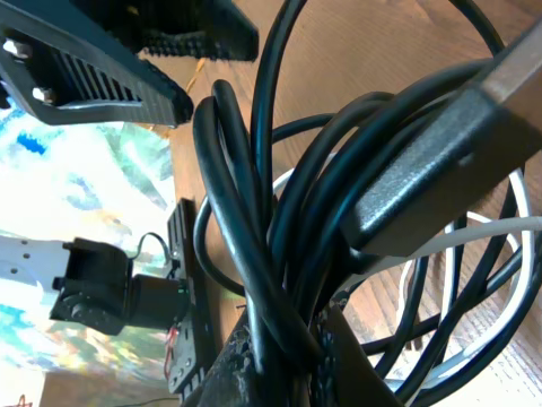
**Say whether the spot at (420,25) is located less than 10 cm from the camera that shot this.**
nope

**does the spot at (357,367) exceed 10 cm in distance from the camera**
nope

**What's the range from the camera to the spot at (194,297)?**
around 45.3 cm

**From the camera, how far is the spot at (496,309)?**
around 18.7 cm

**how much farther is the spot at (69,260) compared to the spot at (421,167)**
around 32.1 cm

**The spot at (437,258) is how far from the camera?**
around 22.3 cm

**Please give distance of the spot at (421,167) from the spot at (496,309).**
around 16.4 cm

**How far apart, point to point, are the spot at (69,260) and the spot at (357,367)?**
around 39.6 cm

